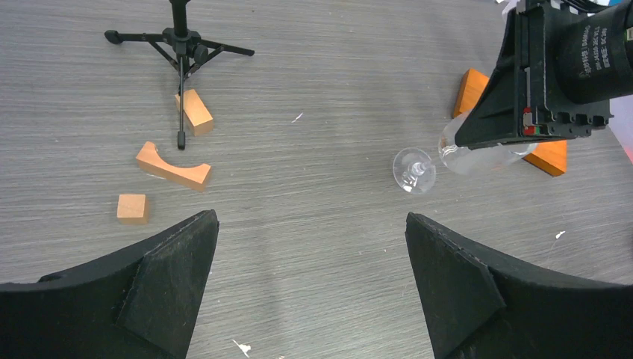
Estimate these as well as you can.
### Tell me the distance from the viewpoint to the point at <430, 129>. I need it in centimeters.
51.9 centimeters

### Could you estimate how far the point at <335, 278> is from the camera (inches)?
14.8 inches

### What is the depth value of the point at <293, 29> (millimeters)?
528 millimeters

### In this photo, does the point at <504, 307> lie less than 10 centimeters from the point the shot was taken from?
Yes

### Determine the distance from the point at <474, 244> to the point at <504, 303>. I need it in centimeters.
3.2 centimeters

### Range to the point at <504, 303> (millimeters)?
73 millimeters

